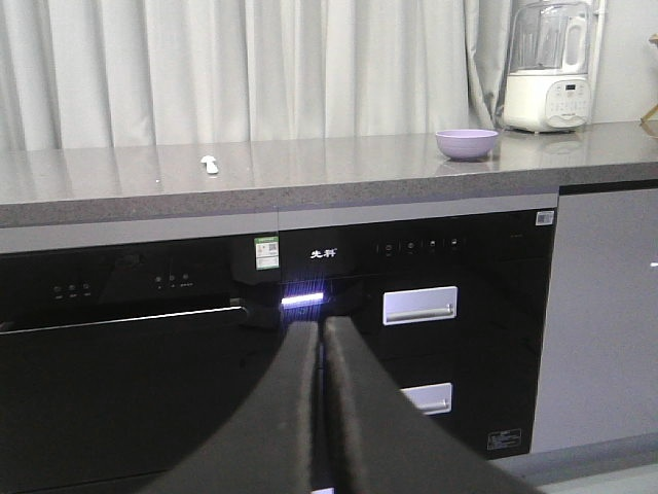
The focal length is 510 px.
**Question:** Is it the point at (459, 111) or the point at (544, 351) that's farther from the camera?
**Answer:** point at (459, 111)

**Question:** Where along the depth axis is the point at (253, 83), counting from the camera, in inches? Leave out the unit.
**Answer:** 58.2

**Question:** What distance separates the point at (343, 271) from the point at (218, 277), in inches? Leave out the unit.
**Answer:** 9.7

**Question:** Please give distance of the point at (264, 422) from the point at (253, 83). [inches] Leave out the unit.
**Answer:** 58.2

**Question:** Measure the straight-line distance from the point at (345, 231) to the point at (544, 351). [inches] Leave out the unit.
**Answer:** 22.1

**Question:** which is deeper the point at (264, 422) or the point at (343, 271)
**Answer:** point at (343, 271)

**Question:** Give me the range from the camera to the point at (218, 277). [inches] Leave out the unit.
**Answer:** 38.3

**Question:** Looking at this photo, what's the depth of the point at (345, 231), in inches? Leave out the unit.
**Answer:** 39.2

